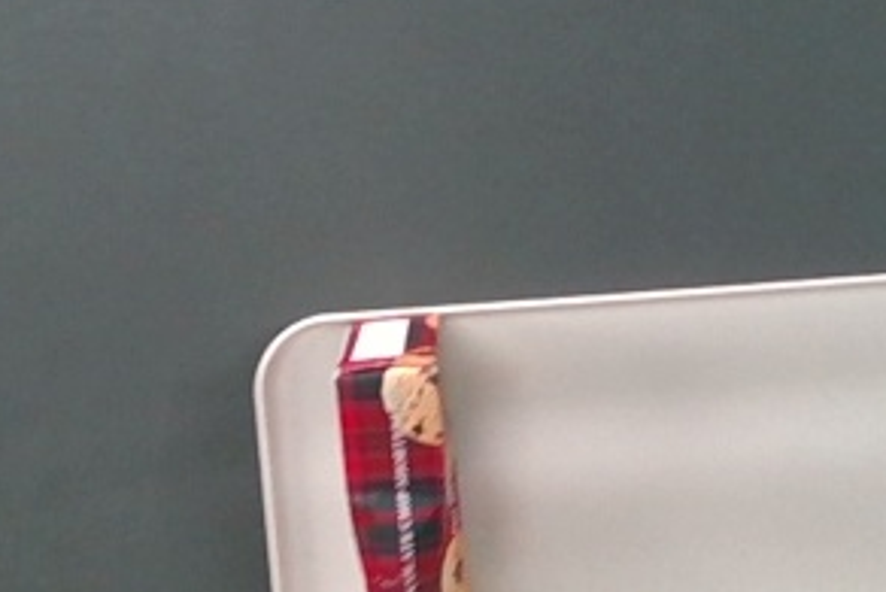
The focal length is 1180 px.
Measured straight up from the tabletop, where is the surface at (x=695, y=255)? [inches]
0.0 inches
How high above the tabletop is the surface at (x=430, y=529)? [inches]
2.5 inches
